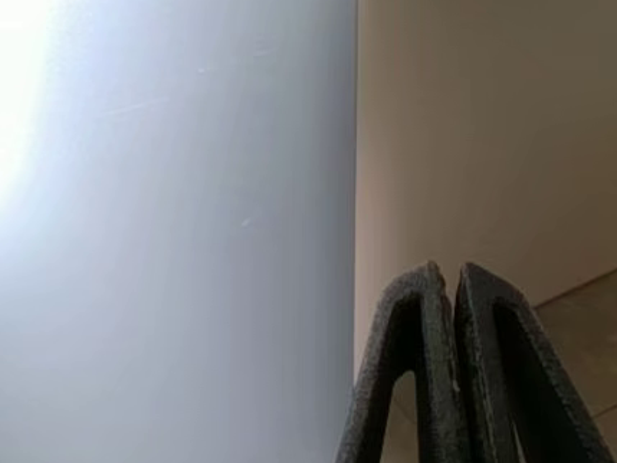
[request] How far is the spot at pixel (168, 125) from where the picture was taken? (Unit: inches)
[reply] The z-distance from the camera to the spot at pixel (168, 125) is 31.1 inches.
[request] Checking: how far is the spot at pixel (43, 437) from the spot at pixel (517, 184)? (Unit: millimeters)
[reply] As the crow flies, the spot at pixel (43, 437) to the spot at pixel (517, 184) is 660 millimeters.
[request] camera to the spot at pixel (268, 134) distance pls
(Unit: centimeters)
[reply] The distance between the lens and the spot at pixel (268, 134) is 84.7 centimeters.
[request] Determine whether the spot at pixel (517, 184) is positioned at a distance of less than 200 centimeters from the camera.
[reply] yes
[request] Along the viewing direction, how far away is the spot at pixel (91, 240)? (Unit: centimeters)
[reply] Relative to the camera, the spot at pixel (91, 240) sits at a depth of 81.1 centimeters.
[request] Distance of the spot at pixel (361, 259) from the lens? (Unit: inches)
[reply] In this image, the depth of the spot at pixel (361, 259) is roughly 44.5 inches.
